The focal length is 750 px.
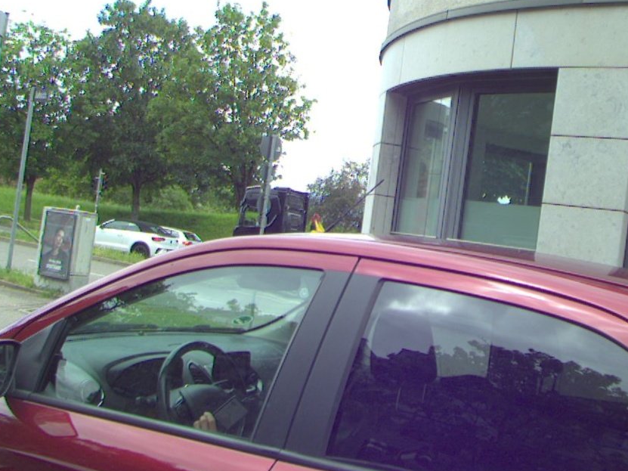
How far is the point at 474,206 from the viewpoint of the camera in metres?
6.23

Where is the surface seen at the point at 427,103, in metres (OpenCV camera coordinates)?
(1.11, -1.24, 7.22)

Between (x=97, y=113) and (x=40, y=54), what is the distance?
432cm

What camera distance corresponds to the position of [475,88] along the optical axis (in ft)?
20.8

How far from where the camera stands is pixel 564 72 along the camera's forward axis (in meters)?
5.49

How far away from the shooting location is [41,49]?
132ft

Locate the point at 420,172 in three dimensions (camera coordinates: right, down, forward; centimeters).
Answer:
(109, -61, 754)

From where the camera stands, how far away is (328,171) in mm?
40758

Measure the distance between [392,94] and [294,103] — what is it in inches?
1034

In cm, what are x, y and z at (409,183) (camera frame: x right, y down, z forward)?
(98, -51, 750)

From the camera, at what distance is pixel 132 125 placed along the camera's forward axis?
1613 inches

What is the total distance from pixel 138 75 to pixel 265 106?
8.41 meters

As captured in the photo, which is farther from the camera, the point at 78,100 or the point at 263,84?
the point at 78,100

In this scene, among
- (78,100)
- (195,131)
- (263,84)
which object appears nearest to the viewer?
(263,84)

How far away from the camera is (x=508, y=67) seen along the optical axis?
5821 mm

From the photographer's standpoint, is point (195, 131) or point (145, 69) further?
point (145, 69)

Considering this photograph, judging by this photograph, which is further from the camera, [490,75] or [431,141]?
[431,141]

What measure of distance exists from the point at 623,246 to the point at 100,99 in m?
37.6

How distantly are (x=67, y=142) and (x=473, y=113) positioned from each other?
37020 millimetres

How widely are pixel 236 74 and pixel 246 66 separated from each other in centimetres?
60

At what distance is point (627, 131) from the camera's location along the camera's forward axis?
5.19 m

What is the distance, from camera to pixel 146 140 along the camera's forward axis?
41.2 meters

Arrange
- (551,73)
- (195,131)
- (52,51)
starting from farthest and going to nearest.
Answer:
(52,51) > (195,131) > (551,73)
